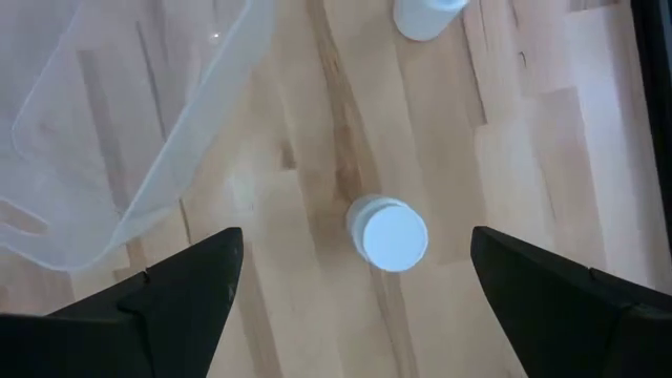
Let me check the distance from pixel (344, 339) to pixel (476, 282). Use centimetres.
About 11 centimetres apart.
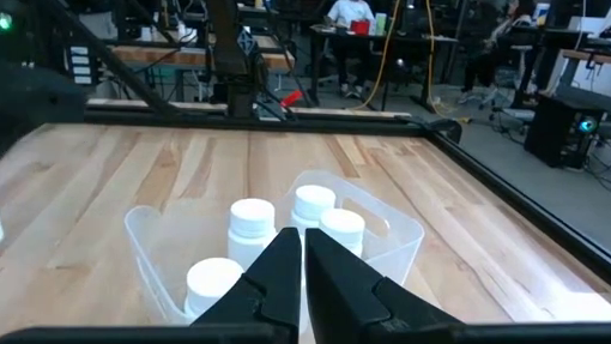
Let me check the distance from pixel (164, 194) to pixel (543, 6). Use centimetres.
About 465 centimetres apart.
